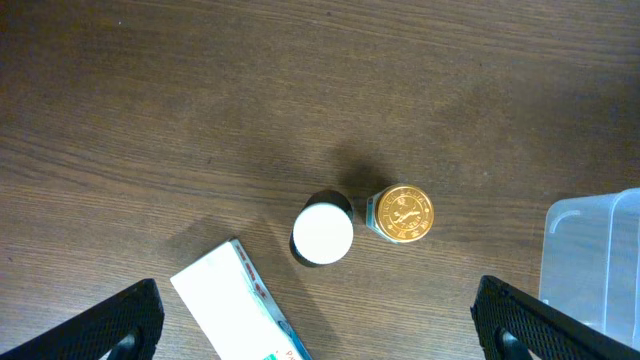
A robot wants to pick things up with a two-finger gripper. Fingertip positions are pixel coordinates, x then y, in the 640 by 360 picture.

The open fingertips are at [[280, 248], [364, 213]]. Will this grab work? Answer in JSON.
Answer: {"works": true}

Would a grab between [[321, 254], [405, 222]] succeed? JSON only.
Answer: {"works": false, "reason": "finger_hits_object"}

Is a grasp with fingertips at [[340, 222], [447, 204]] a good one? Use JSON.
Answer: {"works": false, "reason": "blocked"}

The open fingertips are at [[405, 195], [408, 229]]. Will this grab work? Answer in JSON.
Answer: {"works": false, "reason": "too_narrow"}

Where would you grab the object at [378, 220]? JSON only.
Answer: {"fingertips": [[389, 173], [399, 253]]}

